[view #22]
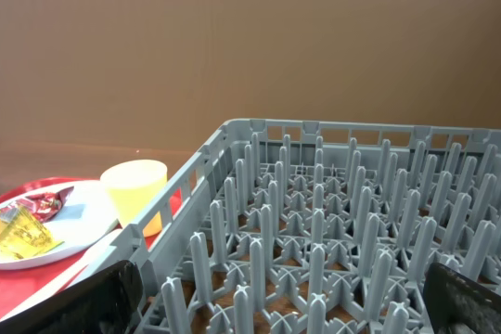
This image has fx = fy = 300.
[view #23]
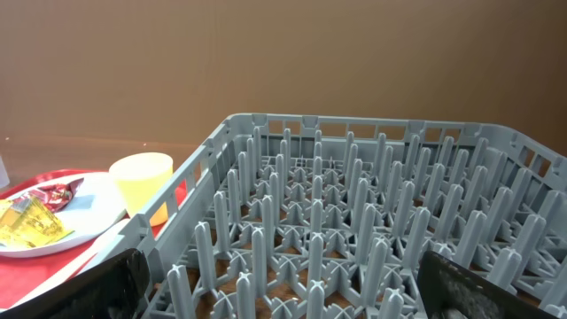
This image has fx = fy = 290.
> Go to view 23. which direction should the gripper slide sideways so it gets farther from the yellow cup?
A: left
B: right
B: right
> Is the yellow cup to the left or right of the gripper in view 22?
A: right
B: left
B: left
